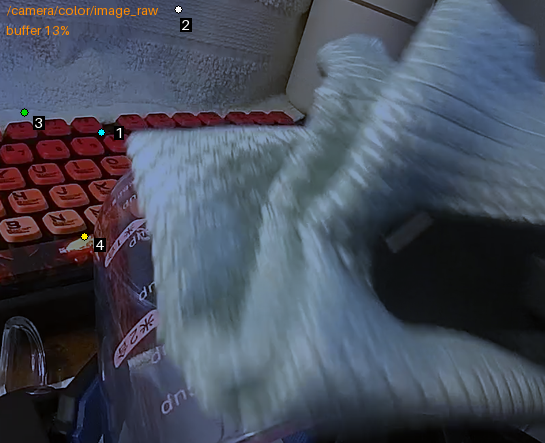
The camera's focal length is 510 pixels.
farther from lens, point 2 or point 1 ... point 2
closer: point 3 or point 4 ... point 4
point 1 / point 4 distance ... 9 centimeters
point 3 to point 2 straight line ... 13 centimeters
